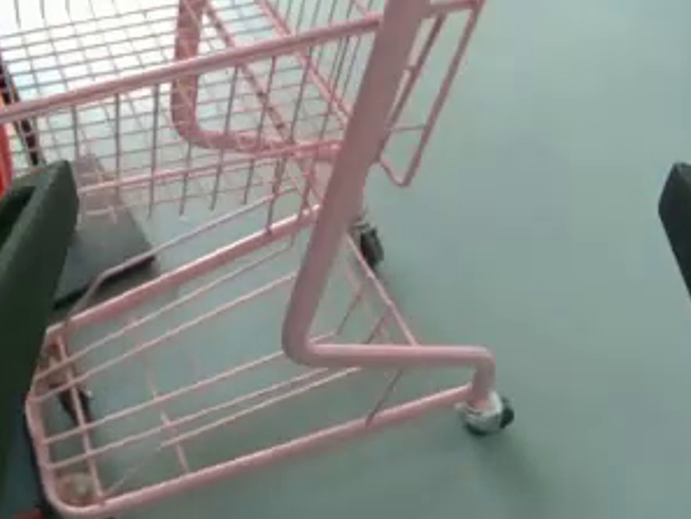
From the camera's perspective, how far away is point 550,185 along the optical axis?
1.470 m

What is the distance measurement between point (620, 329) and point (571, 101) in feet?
1.815

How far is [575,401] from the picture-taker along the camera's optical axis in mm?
1202

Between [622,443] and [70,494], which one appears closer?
[70,494]

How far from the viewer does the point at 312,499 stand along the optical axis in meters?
1.084

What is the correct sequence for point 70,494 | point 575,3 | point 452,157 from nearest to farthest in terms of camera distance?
point 70,494 → point 452,157 → point 575,3

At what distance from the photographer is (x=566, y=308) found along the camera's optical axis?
1.304 meters

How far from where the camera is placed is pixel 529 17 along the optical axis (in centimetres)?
177.9

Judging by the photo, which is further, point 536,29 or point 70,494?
point 536,29

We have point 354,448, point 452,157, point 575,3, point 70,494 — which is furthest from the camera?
point 575,3

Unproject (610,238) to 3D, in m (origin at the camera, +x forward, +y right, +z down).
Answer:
(1.400, 0.471, -0.039)

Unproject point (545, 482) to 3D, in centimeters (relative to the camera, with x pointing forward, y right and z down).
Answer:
(112.1, 28.0, 31.5)

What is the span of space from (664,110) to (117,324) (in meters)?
1.179

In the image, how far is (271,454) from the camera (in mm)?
970

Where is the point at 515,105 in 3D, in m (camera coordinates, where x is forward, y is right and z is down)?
(1.600, 0.349, -0.321)

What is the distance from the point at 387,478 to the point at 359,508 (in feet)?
0.198

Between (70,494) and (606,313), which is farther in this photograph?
(606,313)

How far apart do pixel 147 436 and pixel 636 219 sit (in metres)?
0.939

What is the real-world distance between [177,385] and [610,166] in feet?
3.024

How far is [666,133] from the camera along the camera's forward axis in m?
1.571

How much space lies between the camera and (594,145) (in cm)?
154.2

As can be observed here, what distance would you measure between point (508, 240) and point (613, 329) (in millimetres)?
230

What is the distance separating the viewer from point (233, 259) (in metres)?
1.185
